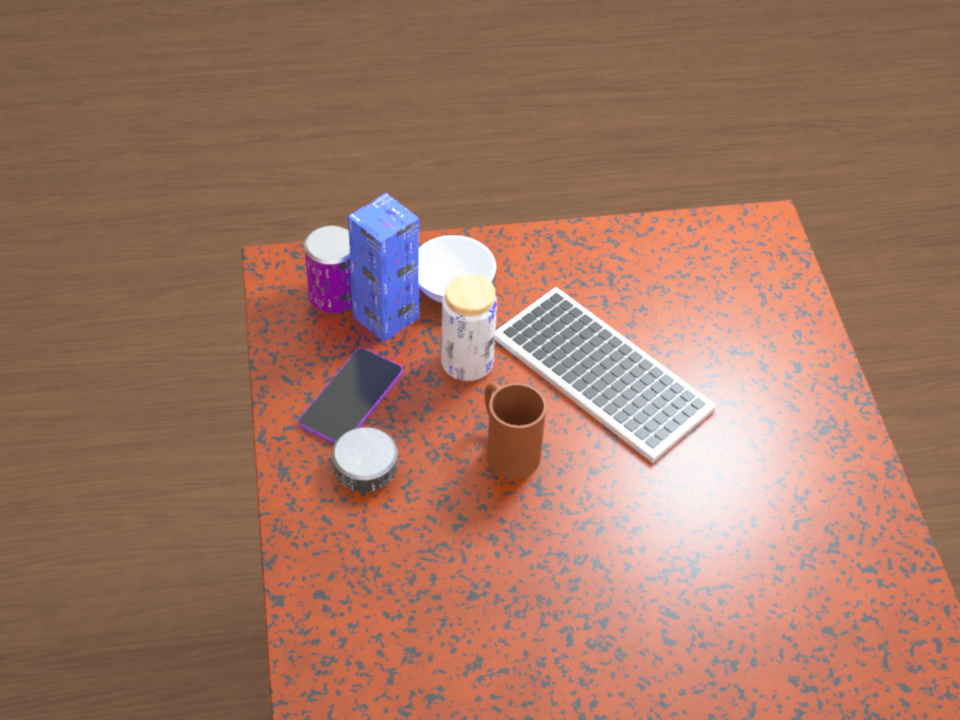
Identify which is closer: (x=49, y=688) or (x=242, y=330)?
(x=49, y=688)

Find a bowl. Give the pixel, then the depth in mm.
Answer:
(451, 263), 2127 mm

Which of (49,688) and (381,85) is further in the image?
(381,85)

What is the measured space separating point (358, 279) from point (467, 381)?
20.6 cm

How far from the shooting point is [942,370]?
122.93 inches

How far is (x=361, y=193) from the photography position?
3422 mm

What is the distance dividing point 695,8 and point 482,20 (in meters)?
0.59

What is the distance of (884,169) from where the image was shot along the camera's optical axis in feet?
11.59

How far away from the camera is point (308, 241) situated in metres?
2.01

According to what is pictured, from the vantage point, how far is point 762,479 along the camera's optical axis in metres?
1.90

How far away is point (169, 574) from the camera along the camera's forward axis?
273.6cm

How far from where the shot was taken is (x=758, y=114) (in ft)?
11.98

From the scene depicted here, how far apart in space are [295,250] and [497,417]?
1.649 feet

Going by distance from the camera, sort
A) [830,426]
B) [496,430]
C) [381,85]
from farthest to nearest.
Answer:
[381,85], [830,426], [496,430]

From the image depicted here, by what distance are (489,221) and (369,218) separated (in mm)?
1478

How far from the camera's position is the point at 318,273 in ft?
6.58

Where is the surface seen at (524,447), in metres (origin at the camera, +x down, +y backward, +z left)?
(0.112, -1.843, -0.057)

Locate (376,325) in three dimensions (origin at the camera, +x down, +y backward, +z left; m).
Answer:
(-0.048, -2.025, 0.145)

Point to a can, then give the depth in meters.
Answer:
(365, 459), 1.862 meters
